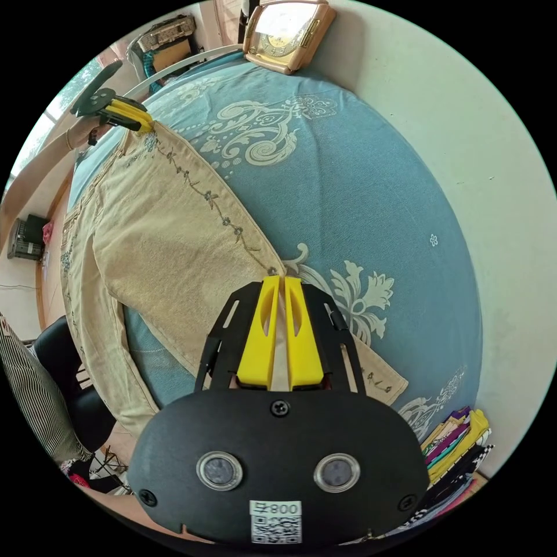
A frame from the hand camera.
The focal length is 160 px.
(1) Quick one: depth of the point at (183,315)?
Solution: 8.1 inches
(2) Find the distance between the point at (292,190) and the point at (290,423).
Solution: 10.0 inches
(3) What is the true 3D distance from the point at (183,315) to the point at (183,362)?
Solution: 3.1 inches
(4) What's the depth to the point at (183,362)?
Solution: 8.3 inches
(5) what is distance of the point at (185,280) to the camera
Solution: 8.0 inches
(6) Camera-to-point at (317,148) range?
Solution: 8.6 inches
